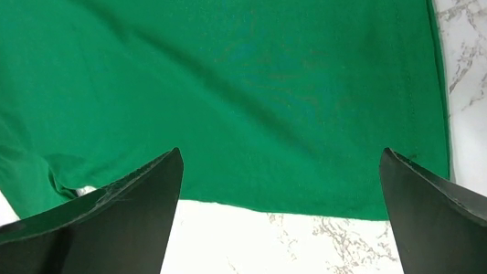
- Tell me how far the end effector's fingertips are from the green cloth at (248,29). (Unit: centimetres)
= 11.5
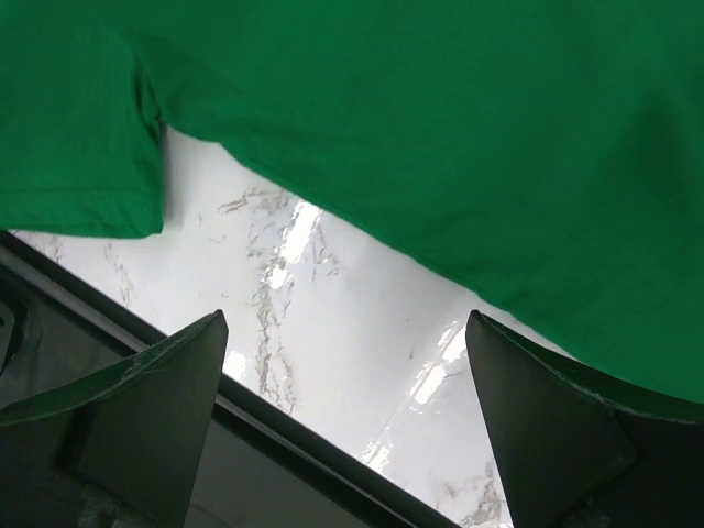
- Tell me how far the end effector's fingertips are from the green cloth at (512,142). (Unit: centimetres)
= 11.4
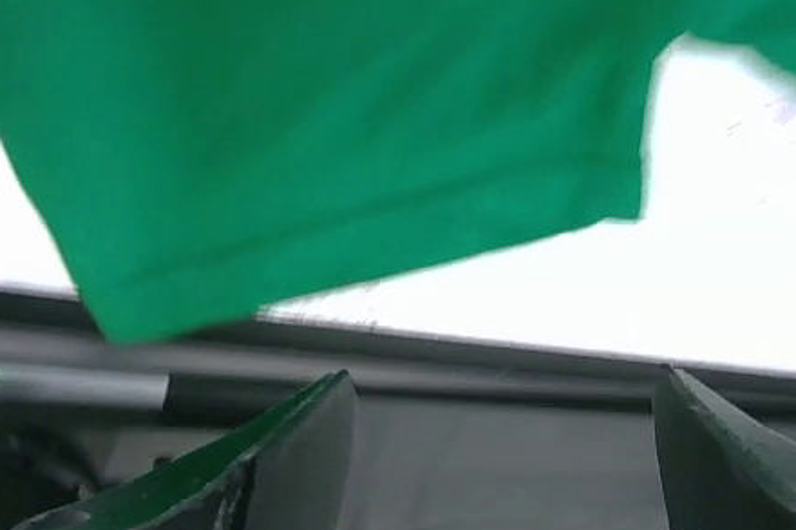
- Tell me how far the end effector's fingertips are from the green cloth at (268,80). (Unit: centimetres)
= 9.5
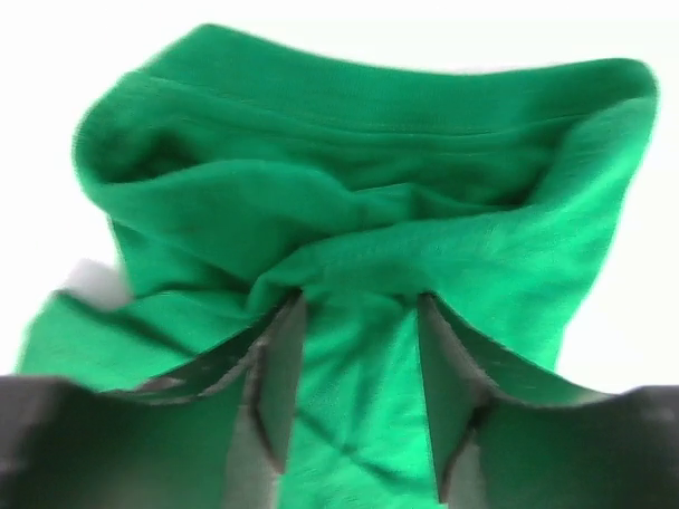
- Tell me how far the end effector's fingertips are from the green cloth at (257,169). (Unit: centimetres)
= 5.5
